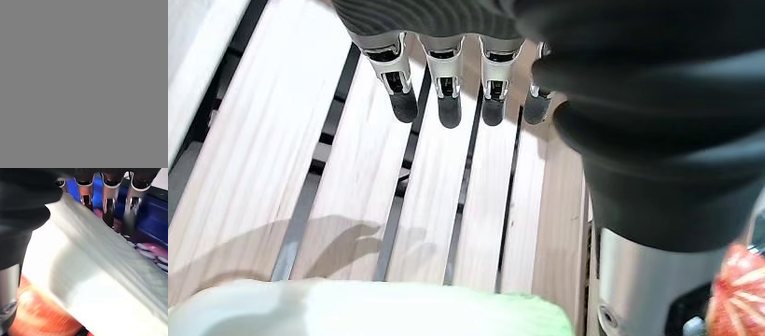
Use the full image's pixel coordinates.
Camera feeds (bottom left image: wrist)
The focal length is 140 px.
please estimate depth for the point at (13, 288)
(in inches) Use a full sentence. From the viewpoint of this photo, the point at (13, 288) is 3 inches away.
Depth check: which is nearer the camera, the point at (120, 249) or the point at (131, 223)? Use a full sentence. Between the point at (120, 249) and the point at (131, 223), the one closer to the camera is the point at (120, 249).
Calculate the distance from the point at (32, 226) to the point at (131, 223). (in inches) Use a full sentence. The segment joining the point at (32, 226) and the point at (131, 223) has a length of 4 inches.
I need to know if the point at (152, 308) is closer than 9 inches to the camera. yes
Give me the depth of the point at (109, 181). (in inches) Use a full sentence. The point at (109, 181) appears at a camera distance of 4 inches.
